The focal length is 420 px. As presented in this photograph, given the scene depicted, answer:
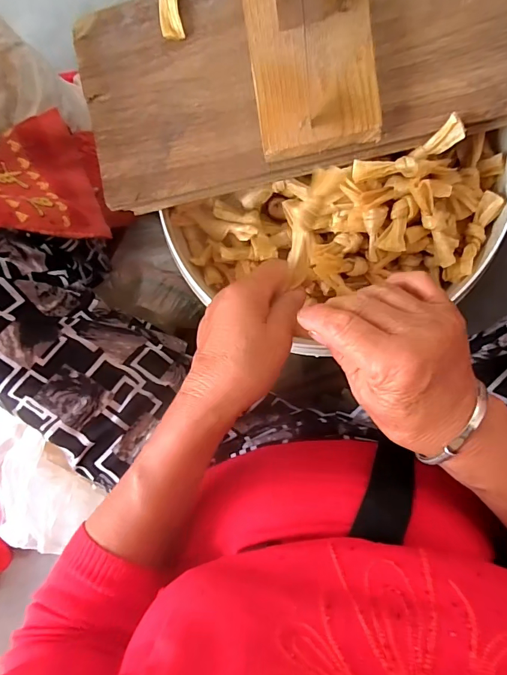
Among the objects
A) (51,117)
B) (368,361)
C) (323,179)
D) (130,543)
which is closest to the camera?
(368,361)

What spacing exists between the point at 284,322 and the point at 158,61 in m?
0.252

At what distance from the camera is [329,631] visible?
0.197m

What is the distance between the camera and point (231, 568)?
0.763 ft

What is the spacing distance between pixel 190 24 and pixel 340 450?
361 mm

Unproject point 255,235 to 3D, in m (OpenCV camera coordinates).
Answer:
(0.002, -0.093, 0.393)

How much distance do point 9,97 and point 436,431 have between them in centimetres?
53.4

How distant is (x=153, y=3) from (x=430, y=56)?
8.94 inches

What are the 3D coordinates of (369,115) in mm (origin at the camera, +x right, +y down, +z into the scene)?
(85, -163, 317)

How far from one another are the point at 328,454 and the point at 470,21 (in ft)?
1.104

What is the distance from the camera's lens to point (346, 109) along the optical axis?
318 millimetres

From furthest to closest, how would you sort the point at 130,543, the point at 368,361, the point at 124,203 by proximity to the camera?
the point at 124,203
the point at 130,543
the point at 368,361

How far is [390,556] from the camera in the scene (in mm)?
231

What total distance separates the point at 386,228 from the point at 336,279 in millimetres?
59

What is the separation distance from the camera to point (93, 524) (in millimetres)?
289

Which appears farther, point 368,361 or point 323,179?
point 323,179

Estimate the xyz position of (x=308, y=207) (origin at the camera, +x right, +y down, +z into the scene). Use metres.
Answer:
(0.039, -0.090, 0.299)

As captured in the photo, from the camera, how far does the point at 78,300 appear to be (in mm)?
415

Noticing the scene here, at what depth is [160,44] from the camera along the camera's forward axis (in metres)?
0.361

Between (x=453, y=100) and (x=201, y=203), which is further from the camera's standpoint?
(x=201, y=203)

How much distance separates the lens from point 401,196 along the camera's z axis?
34.7 centimetres

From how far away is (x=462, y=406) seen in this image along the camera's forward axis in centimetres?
24.9

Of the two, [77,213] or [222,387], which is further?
[77,213]
